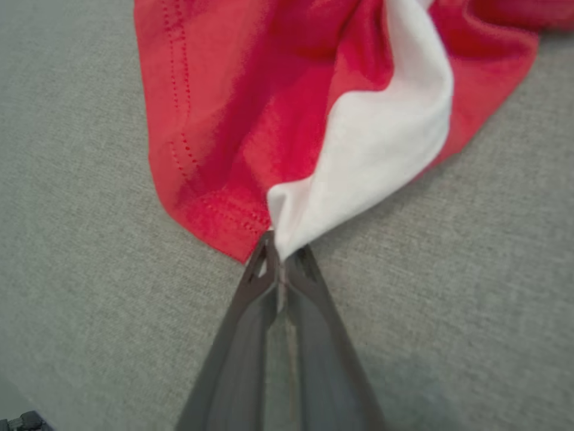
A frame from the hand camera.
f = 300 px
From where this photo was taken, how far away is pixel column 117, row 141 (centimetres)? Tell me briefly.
Looks like 12.9 cm.
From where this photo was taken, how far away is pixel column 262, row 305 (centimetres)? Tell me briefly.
Looks like 7.0 cm.
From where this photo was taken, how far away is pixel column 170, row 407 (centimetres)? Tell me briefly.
Looks like 9.4 cm.
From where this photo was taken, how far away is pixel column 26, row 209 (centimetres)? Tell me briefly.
Looks like 13.5 cm.
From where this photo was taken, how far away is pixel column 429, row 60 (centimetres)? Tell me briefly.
Looks like 8.2 cm.
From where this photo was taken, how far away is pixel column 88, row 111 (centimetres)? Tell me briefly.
Looks like 14.2 cm.
